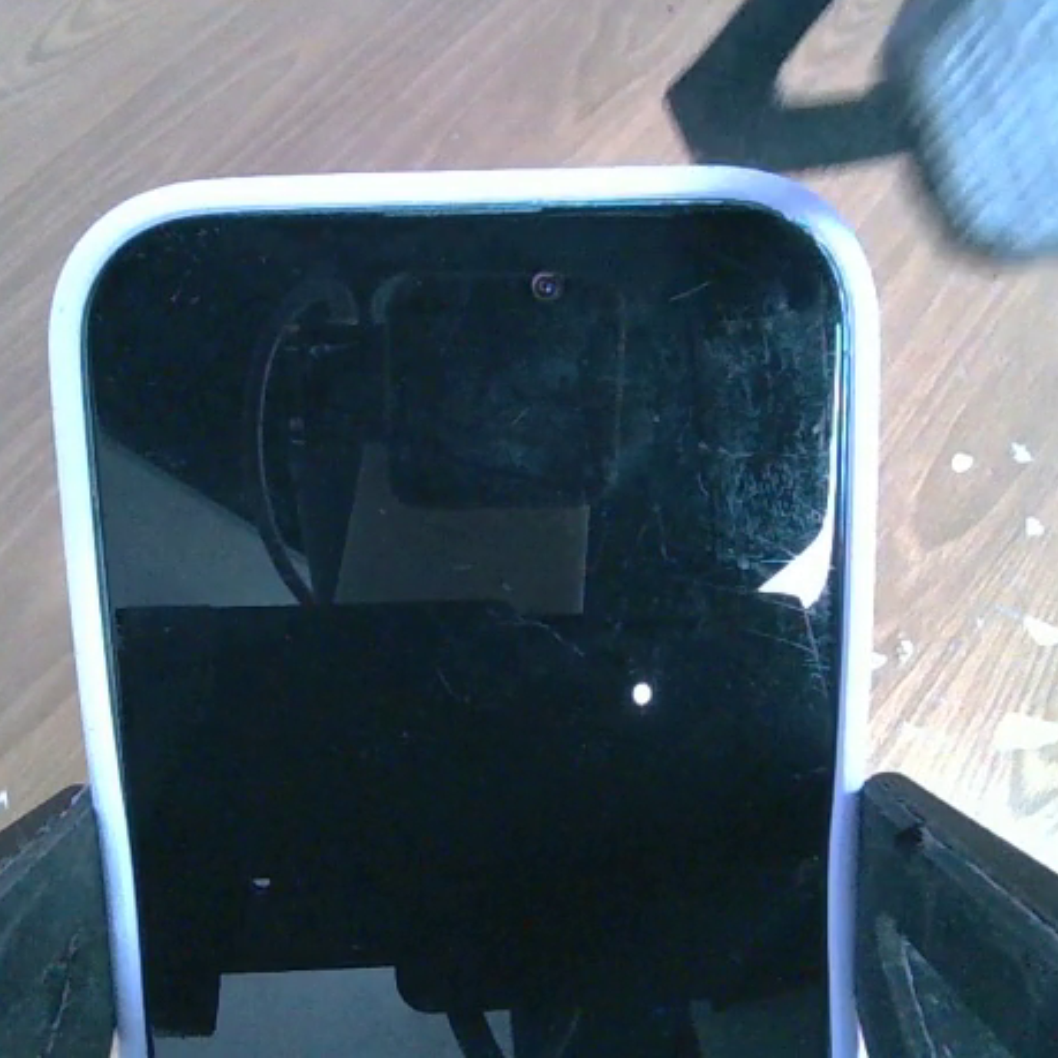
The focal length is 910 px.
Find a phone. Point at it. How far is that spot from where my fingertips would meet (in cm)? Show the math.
Where the fingertips would meet: pixel (490, 838), depth ≈ 9.5 cm
Phone: pixel (469, 480), depth ≈ 8.1 cm
Ahead = object depth - fingertip depth = 8.1 - 9.5 = -1.4 cm
Right of the fingertips ≈ -0.2 cm
Down from the fingertips ≈ -3.7 cm
Total distance = √(ahead² + right² + down²) = √((-1.4)² + (-0.2)² + (-3.7)²) = 4.0 cm
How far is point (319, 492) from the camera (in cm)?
8.0
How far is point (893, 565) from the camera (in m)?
0.298
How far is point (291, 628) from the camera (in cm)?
8.2
